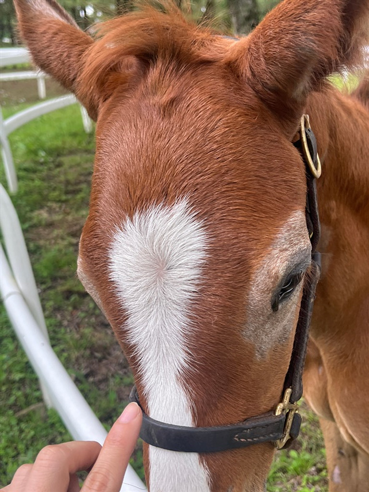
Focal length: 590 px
Measure the straight-line distance from the leather strap at (215,433) to point (134,181). Measure in m.
0.205
From the camera, how far is the brass buckle at (306,148)? Measure in m.
0.481
How far do you reckon the brass buckle at (306,148) is from point (298,224)? Measure in m.
0.069
How far is point (106,288) to point (189,61)? Measure in m.
0.194
Determine whether the leather strap at (215,433) is located at a distance greater than 0.32m from the camera.
yes
the depth at point (189,61)? Measure in m.
0.474
Where along the depth axis is point (298,224), counting from the camera? Measure in m.
0.456
